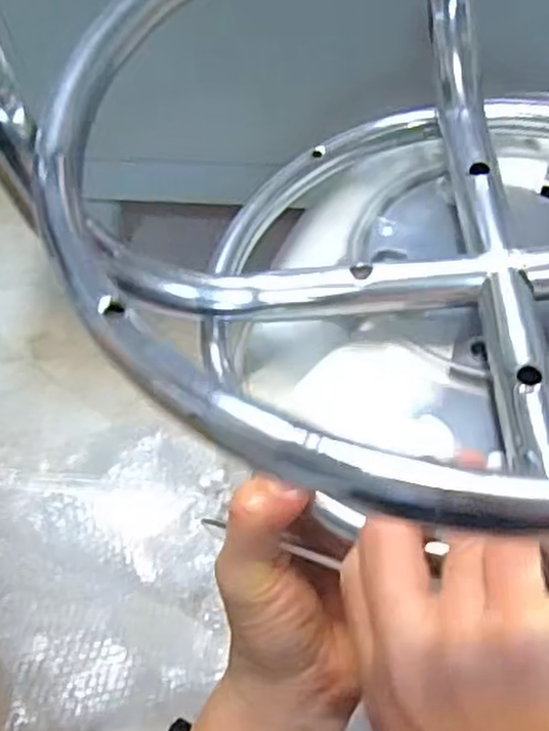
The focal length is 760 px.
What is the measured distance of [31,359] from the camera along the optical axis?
0.88 meters

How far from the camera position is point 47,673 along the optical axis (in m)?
0.52

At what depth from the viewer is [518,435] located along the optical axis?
260mm

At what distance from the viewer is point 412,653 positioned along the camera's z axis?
20.4 centimetres

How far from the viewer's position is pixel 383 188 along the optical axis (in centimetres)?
39.3

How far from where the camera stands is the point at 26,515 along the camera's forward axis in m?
0.59

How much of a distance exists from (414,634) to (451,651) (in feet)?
0.04

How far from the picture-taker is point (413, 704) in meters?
0.20

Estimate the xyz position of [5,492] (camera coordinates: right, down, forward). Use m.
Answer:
(-0.203, 0.101, 0.601)

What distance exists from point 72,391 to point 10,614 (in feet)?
1.19

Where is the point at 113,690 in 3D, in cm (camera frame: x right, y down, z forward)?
(-11.0, 22.9, 52.9)

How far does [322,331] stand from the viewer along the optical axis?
1.127 ft

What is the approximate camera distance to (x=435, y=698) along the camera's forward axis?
0.20 meters

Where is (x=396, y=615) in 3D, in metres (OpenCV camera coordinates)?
(0.036, 0.073, 0.213)

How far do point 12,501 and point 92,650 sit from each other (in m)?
0.13
